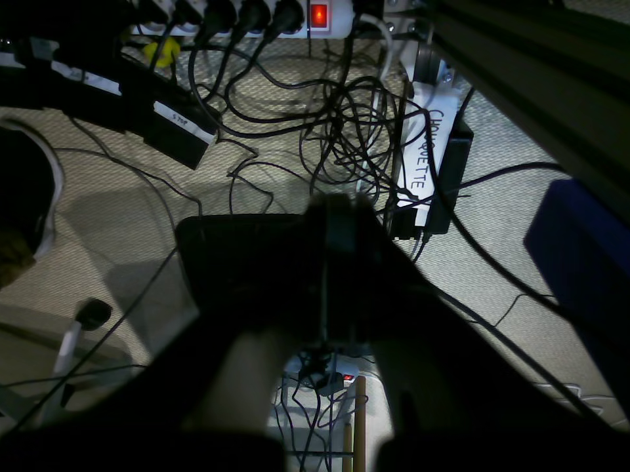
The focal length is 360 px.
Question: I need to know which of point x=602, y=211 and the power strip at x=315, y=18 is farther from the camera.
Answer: The power strip at x=315, y=18

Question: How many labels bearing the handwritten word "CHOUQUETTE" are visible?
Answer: There is one such label visible.

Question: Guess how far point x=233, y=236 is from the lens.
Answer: About 733 millimeters

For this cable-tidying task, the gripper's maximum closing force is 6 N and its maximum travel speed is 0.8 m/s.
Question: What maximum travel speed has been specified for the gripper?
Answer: The specified maximum travel speed is 0.8 m/s.

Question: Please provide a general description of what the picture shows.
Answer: The picture shows a cluttered, light-coloured textured surface covered with tangled black cables, a white power strip with plugs in it, and several dark objects, with a large blurred dark shape in the foreground.

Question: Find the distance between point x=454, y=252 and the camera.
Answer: About 793 millimeters

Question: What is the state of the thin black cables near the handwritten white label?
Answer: Tangled and loosely looped.

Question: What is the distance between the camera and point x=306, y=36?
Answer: About 439 millimeters

